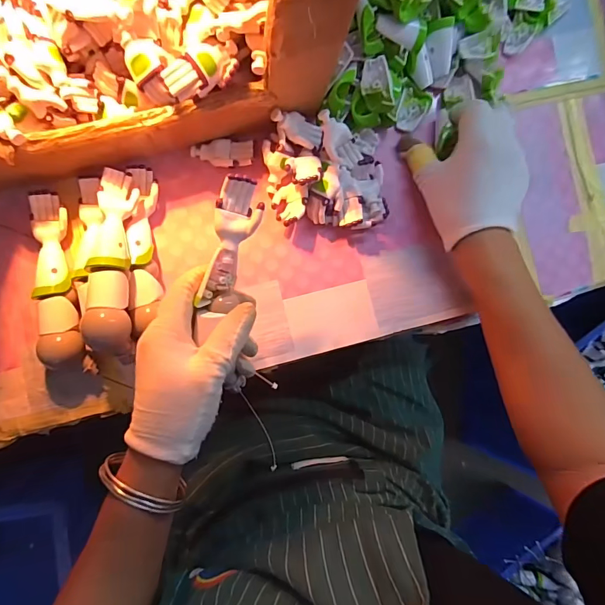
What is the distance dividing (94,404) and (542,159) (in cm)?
49.4

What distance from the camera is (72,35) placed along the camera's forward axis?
0.972 ft

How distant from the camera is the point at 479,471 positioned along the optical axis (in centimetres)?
117.0

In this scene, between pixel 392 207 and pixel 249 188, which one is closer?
pixel 249 188

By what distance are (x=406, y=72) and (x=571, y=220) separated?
0.729 feet

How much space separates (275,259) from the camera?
0.388 meters

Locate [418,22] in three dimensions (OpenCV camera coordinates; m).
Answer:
(0.097, -0.236, 0.359)

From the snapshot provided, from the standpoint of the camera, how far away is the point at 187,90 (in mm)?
303

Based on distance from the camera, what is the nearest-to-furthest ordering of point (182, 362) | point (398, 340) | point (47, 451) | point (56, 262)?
point (182, 362), point (56, 262), point (398, 340), point (47, 451)

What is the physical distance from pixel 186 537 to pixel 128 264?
0.294 m

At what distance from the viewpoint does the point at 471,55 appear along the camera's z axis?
1.300 feet

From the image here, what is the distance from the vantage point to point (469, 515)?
1.173 meters

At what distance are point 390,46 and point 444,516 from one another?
0.482 m

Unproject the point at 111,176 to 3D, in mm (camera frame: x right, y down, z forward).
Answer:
(-163, -106, 343)

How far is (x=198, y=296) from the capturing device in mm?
286

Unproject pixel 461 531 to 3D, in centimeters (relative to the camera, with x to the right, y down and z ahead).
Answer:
(44.5, 64.7, 116.8)

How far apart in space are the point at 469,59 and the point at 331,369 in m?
0.337

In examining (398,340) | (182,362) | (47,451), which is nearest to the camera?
(182,362)

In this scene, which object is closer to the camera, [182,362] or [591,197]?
[182,362]

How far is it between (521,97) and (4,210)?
507 millimetres

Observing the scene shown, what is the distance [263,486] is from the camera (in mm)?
410

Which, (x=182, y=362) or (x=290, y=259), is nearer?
(x=182, y=362)

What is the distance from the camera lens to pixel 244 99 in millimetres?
327
